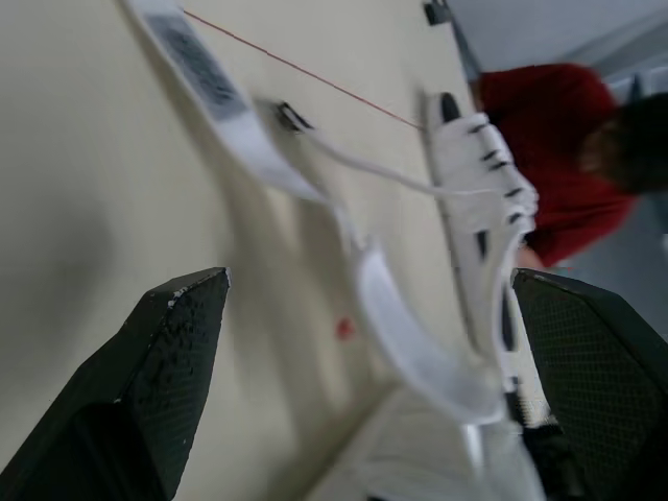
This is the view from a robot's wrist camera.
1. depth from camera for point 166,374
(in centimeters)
6.8 centimeters
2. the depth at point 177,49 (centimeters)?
12.9 centimeters
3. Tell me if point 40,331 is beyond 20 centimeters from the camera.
nope
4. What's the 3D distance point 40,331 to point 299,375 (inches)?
3.4 inches
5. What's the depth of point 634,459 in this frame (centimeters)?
6.1 centimeters
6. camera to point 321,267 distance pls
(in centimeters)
17.1 centimeters
